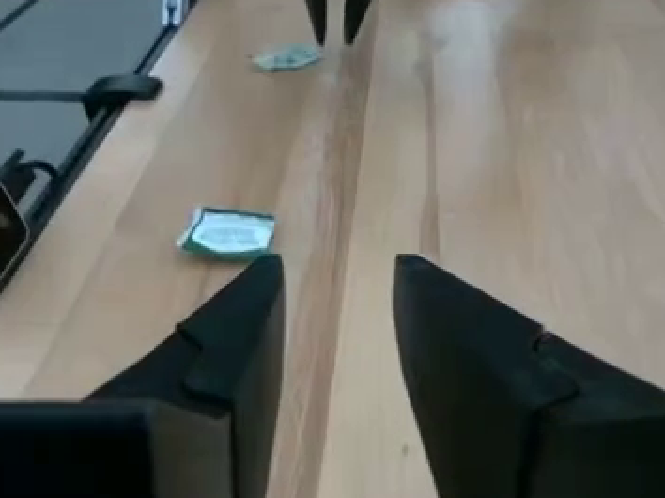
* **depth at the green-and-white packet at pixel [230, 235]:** 13.3 inches
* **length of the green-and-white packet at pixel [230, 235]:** 2.0 inches
